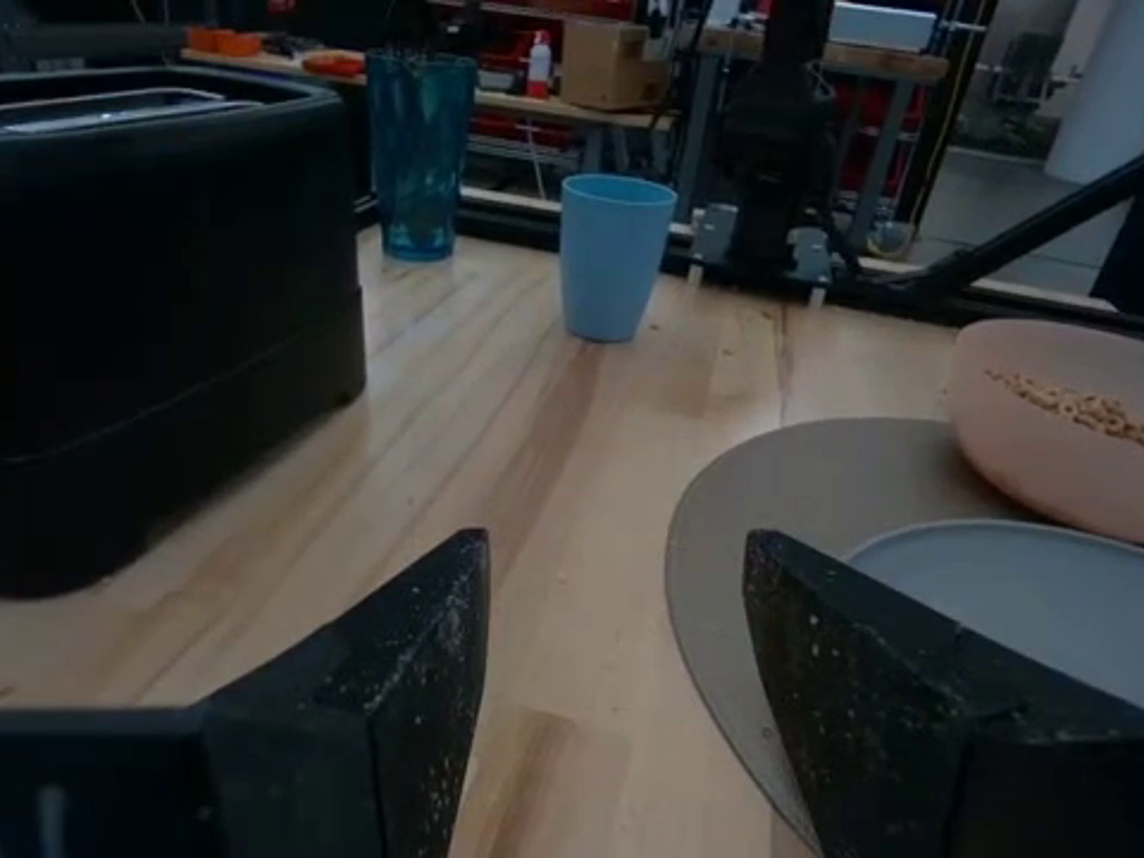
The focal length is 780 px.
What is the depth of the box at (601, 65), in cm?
244.4
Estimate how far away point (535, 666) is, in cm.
28.3
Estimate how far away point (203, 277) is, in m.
0.307
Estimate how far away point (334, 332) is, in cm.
40.7
